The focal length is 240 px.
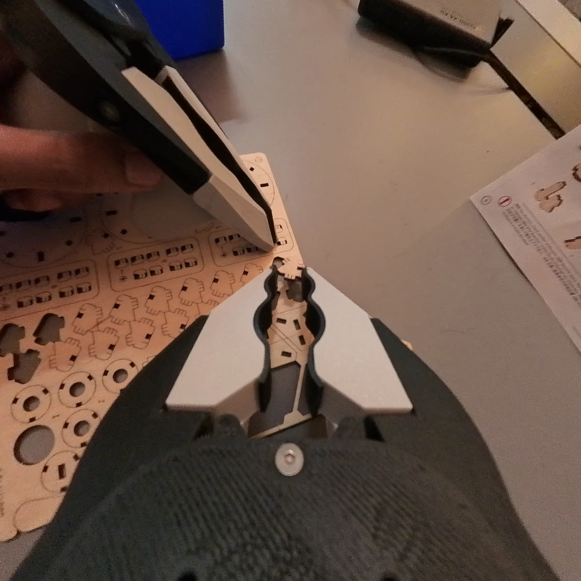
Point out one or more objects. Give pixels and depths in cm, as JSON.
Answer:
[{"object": "grey table", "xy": [393, 157], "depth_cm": 20.5}, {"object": "laser-cut wooden sheet", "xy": [94, 283], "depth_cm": 14.6}]

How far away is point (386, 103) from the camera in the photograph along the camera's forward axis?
22.1 cm

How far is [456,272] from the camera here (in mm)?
182

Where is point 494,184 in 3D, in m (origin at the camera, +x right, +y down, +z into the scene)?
(0.158, -0.083, 0.190)

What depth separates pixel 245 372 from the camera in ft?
0.24

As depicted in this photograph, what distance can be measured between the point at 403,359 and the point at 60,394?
16.8 centimetres

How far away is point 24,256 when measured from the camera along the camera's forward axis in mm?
145

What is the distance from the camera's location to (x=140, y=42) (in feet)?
0.34

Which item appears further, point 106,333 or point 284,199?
point 284,199

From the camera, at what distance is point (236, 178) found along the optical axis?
0.416 ft

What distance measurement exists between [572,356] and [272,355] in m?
0.21

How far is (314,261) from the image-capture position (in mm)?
171

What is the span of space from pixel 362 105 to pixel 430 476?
0.869 ft

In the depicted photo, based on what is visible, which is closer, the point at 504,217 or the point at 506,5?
the point at 504,217

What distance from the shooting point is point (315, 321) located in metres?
0.10

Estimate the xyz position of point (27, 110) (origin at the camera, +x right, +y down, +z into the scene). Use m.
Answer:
(-0.103, -0.070, 0.095)

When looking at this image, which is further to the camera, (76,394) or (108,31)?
(76,394)

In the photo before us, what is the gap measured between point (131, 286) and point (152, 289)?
0.47 inches
